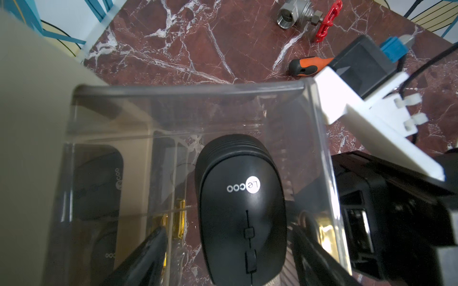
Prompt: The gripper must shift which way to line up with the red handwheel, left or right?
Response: right

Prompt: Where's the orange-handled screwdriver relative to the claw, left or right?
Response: right

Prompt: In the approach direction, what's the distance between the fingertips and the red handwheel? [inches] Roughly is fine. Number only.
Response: 11

